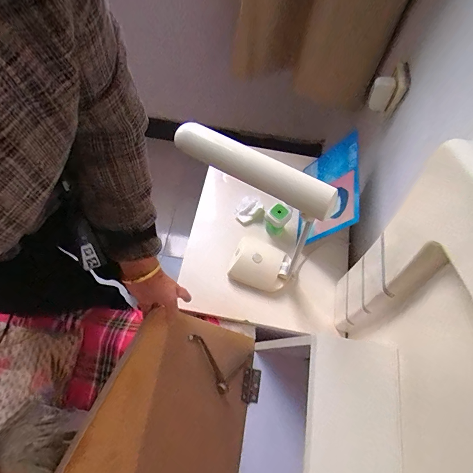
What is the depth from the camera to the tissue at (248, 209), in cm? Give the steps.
Edge pixels: (237, 220), (258, 199)
Physical span parallel to the image plane ≈ 7.3 cm
Apparent span = √((258 - 237)² + (220 - 199)²) = 30 px
Focal length ≈ 320 px
Depth = focal length · physical span / apparent span = 320 · 7.3 / 30 = 77.9 cm
